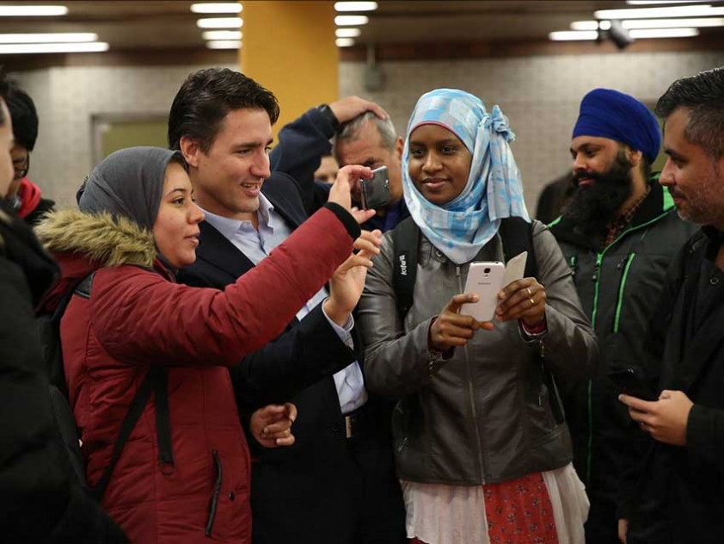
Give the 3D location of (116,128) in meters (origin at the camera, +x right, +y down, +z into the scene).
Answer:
(-3.10, -1.81, 11.63)

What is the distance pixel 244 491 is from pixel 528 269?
1172mm

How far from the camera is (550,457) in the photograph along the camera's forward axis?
9.35 ft

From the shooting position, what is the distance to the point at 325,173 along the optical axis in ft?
18.2

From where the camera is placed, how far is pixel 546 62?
11453 mm

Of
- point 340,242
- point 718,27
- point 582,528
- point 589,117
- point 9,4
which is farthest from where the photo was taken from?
point 718,27

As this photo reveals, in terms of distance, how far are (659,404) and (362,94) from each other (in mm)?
9394

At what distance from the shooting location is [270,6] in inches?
275

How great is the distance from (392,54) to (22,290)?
10.2m

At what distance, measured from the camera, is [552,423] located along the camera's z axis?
2.91m

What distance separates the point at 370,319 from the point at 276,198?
1.87ft

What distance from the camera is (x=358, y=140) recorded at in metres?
3.91

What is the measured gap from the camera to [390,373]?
279 cm

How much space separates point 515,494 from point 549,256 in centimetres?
76

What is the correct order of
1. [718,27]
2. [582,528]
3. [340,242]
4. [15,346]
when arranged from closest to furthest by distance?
[15,346], [340,242], [582,528], [718,27]

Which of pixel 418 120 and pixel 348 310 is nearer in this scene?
pixel 348 310

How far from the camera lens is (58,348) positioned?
2.36 m

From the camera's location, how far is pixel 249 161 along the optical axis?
2.79 meters

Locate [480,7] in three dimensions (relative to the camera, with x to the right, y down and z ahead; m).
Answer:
(1.20, -2.69, 9.39)

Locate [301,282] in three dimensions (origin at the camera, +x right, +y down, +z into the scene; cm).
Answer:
(-14, 2, 213)

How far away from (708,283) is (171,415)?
1.51 meters
